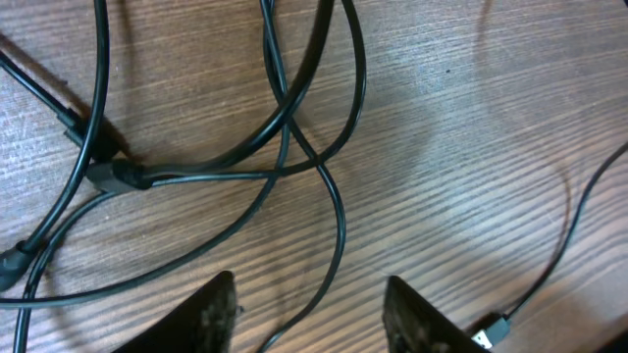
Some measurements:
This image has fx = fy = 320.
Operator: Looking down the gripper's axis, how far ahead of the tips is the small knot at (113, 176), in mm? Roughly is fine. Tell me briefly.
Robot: 28 millimeters or so.
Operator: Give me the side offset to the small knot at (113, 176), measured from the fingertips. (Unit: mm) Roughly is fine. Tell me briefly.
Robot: 69 millimeters left, approximately.
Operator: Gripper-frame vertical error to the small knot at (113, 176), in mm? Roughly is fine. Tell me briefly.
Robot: Nudge it 24 millimeters up.
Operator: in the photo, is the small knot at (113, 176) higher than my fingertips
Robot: Yes.
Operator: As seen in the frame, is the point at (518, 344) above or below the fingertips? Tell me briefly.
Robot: In the frame, the point at (518, 344) is below the fingertips.
